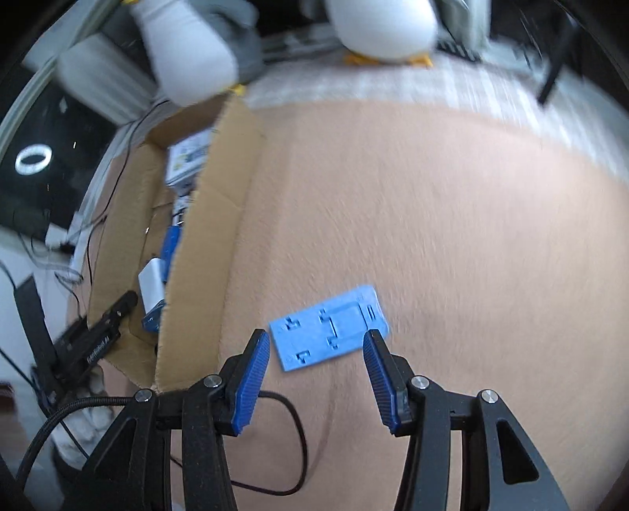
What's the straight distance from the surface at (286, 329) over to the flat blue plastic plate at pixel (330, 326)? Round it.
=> 3 centimeters
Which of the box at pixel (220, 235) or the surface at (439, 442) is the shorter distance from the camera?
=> the surface at (439, 442)
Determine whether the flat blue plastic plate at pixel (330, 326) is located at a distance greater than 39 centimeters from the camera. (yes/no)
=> no
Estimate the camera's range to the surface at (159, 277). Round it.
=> 19 centimeters
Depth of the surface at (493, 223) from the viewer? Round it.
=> 14 centimeters
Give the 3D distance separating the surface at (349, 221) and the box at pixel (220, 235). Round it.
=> 10 centimeters
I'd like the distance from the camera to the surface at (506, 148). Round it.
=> 14 centimeters
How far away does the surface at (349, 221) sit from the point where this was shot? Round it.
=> 17 centimeters
